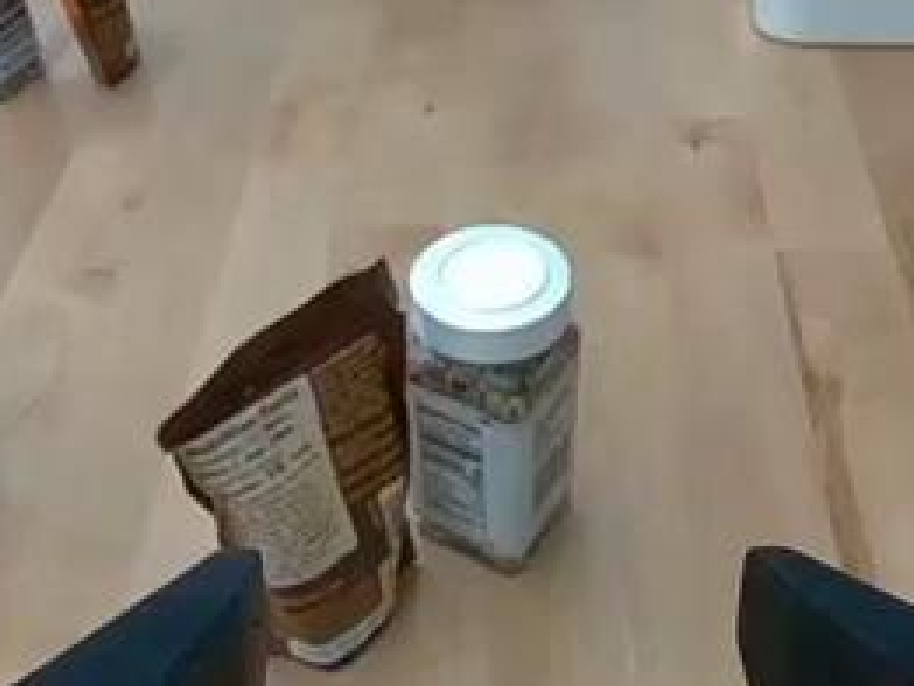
With the origin at the brown sachet near (285,439) and x increasing to the right in the image, is the white-lidded jar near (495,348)'s x coordinate positive or negative?
Options: positive | negative
=> positive
If this shot were displayed unmirrored, unlike a selfie preview, is the white-lidded jar on the left or right of the brown sachet near (285,439)?
Options: right | left
=> right
